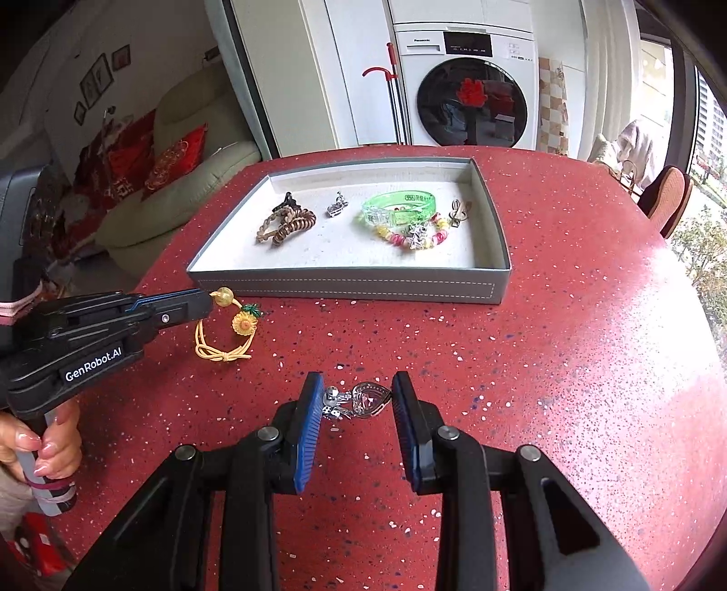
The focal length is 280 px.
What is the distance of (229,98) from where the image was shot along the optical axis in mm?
1063

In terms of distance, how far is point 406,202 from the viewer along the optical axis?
29.8cm

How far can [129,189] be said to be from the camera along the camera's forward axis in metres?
1.267

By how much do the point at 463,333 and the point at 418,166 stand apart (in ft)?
0.795

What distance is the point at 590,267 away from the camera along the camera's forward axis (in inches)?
7.87

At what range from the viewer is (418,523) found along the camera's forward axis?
0.389 feet

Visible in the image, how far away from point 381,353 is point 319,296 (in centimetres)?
7.6

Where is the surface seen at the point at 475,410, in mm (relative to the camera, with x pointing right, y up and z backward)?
(74, -62, -154)

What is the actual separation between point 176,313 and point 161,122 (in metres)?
1.930

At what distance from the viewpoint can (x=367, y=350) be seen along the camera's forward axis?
0.197 meters

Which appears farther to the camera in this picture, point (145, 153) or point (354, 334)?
point (145, 153)

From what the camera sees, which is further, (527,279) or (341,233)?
(341,233)

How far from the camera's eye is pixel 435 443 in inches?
2.83

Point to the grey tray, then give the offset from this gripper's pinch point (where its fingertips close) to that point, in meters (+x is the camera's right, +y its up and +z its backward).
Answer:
[355,289], offset (-0.002, 0.053, -0.088)

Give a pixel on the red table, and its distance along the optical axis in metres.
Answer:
(568, 364), 0.154 metres

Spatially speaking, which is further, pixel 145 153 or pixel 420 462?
pixel 145 153

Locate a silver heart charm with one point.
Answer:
(366, 403)

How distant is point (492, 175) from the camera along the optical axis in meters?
0.331

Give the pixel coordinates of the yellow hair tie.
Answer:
[223,350]

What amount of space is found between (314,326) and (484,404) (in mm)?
139

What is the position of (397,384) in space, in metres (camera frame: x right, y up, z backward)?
(0.016, -0.029, -0.105)
